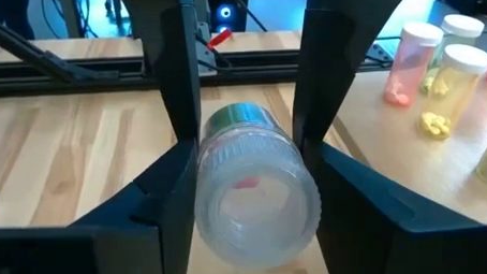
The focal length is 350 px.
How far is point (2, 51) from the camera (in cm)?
61.8
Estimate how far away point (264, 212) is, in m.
0.084
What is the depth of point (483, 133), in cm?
24.6
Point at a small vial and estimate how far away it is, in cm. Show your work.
Position in the image: (422, 34)
Endpoints: (398, 105), (425, 24)
Size in the image = sqrt((425 - 398)^2 + (105 - 24)^2) = 85 px
Actual size ≈ 6.3 cm
Depth = focal length * actual size / size in the image = 350 * 6.3 / 85 = 25.9 cm
